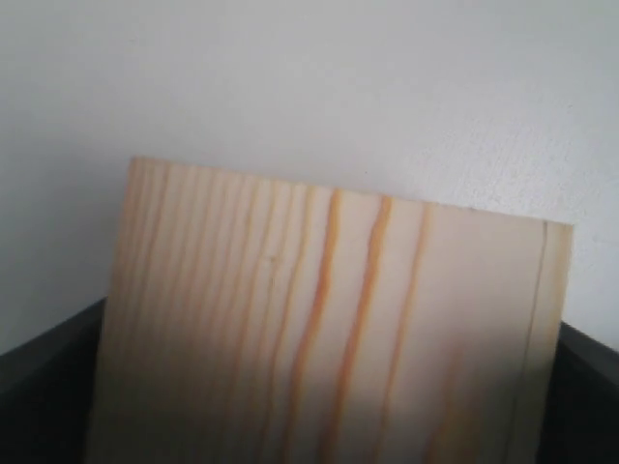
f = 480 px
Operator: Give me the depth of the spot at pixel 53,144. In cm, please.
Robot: 16.2 cm.
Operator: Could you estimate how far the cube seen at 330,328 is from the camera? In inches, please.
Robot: 3.2 in.
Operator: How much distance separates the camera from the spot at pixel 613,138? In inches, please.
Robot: 6.4 in.
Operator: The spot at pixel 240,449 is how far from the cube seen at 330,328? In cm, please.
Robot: 2.5 cm.
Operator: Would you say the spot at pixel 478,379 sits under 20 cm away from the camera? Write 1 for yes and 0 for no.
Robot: 1
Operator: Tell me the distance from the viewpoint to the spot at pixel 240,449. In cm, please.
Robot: 7.9 cm.
